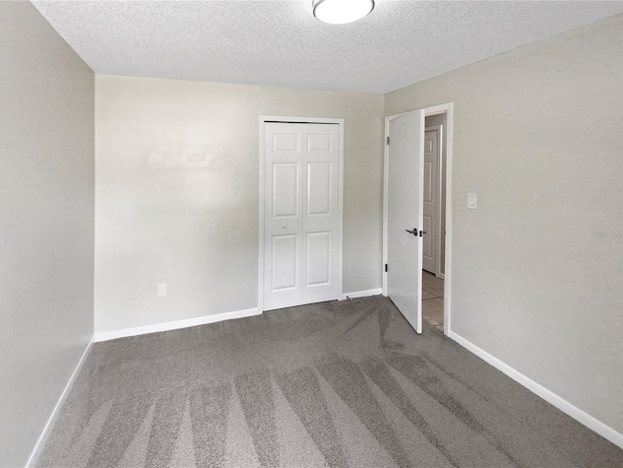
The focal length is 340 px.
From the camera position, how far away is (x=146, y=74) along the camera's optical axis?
2944mm

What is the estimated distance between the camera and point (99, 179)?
2.96 m

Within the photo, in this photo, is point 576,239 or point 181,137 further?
point 181,137

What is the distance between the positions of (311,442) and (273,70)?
2.71m

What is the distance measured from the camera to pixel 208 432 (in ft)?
6.43

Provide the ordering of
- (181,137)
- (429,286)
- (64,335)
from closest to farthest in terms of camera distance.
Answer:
(64,335)
(181,137)
(429,286)

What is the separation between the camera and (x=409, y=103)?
3.46 metres

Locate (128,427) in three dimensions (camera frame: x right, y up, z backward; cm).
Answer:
(-106, -112, -200)

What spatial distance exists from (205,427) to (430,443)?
1.27m

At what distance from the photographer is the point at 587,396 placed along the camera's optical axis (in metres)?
2.03

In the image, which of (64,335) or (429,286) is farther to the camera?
(429,286)

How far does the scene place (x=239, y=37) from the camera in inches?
86.0

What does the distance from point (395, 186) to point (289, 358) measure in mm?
2039

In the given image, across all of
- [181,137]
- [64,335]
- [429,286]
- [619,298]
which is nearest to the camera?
[619,298]

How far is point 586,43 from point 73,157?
3298mm

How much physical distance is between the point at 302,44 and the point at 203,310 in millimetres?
2525

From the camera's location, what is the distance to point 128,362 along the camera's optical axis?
2.72 m

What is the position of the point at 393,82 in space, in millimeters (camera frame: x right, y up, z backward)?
(788, 1460, -3321)

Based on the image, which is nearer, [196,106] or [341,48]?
[341,48]

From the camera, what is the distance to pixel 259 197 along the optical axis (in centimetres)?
349

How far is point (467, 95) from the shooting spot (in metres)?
2.76

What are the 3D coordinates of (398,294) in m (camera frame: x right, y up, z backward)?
(0.93, -0.64, -3.68)

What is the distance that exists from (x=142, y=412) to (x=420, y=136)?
2.97 meters
